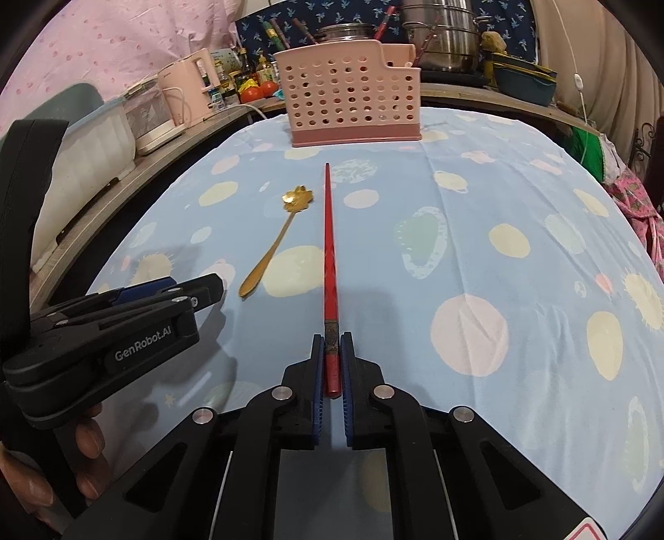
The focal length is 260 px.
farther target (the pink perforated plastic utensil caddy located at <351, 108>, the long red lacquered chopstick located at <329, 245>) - the pink perforated plastic utensil caddy
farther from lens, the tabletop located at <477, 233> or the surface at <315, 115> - the surface at <315, 115>
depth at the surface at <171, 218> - 26.0 cm
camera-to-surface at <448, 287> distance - 14.2 cm
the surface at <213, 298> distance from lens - 14.4 cm
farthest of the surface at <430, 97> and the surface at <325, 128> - the surface at <430, 97>
